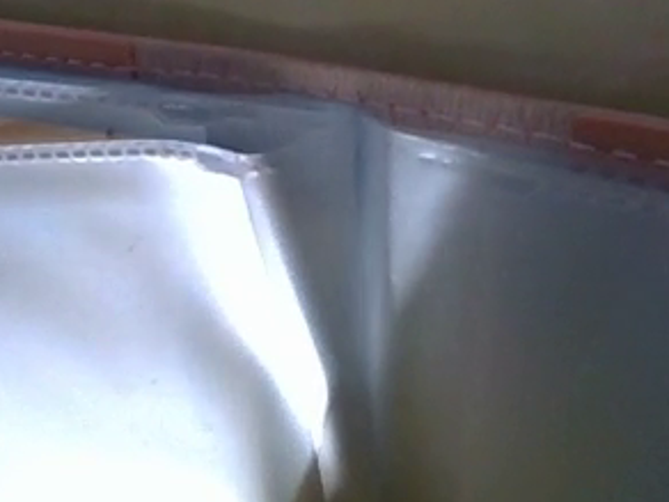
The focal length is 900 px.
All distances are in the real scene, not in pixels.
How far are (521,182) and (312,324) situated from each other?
0.023 metres

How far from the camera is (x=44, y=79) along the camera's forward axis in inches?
3.56

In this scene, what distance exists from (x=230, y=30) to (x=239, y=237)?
2.0 cm

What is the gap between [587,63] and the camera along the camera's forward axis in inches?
2.77

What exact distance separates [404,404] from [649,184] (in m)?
0.032

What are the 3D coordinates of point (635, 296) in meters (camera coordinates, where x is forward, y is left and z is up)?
(0.073, -0.024, -0.004)

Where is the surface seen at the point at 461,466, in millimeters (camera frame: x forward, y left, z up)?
(87, -12, -20)

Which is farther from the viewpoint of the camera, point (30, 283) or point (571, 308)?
point (30, 283)

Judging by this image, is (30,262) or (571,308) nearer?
(571,308)

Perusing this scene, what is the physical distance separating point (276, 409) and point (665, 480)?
0.036 metres

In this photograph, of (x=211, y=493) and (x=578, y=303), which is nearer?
(x=578, y=303)

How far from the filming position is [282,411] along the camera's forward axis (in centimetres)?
8.8

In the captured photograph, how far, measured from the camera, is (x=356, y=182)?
0.081 meters

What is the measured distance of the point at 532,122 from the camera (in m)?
0.073

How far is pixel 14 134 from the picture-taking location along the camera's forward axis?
91 millimetres

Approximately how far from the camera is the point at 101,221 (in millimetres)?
88

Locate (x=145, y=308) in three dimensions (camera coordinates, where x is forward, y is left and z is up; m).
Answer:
(0.091, 0.019, -0.006)

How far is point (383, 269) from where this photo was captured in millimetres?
83

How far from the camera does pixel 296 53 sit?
0.269 feet
